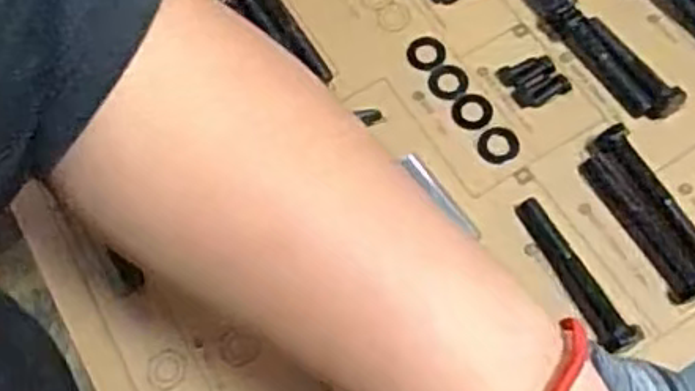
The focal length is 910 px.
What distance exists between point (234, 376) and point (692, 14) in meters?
0.285

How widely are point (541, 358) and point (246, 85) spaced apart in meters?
0.129

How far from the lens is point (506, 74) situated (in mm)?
454

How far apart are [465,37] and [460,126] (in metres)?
0.052

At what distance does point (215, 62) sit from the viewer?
0.942 feet

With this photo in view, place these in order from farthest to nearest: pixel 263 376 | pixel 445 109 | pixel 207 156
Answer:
pixel 445 109 > pixel 263 376 > pixel 207 156

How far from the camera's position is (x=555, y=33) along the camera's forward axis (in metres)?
0.460

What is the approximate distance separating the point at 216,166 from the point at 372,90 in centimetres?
18.8

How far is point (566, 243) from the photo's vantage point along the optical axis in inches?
16.46

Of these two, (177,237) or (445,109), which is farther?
(445,109)

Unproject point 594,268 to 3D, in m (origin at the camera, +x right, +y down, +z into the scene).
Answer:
(0.109, 0.032, 0.413)

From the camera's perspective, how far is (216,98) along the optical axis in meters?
0.284

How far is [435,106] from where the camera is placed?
0.453m

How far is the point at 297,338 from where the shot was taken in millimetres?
296

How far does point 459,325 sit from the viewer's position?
29.4cm

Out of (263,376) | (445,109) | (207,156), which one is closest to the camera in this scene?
(207,156)

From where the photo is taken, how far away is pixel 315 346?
0.969 ft

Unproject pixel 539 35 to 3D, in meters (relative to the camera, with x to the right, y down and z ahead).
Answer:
(0.097, -0.082, 0.462)

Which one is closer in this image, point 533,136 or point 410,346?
point 410,346

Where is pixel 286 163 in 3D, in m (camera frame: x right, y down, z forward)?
(-0.020, -0.011, 0.289)

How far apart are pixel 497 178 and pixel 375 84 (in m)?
0.079

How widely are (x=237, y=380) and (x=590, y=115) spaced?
0.207 metres
